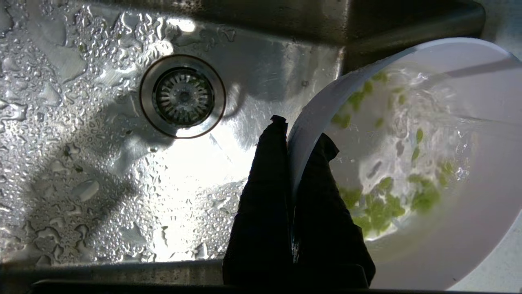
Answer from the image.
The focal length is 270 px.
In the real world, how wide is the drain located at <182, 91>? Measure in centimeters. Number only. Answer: 11.9
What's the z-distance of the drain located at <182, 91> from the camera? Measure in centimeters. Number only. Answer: 38.7
